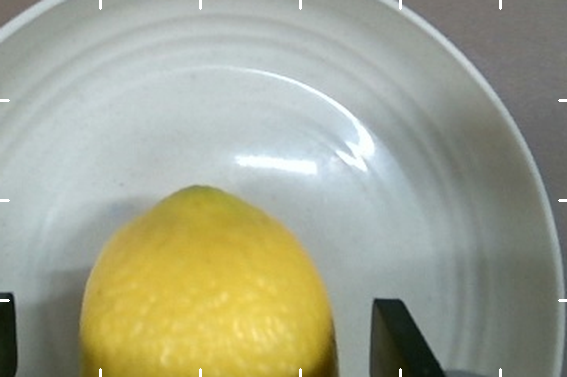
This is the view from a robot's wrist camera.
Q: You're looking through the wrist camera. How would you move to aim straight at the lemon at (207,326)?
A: right: 0.6 cm, up: 2.1 cm
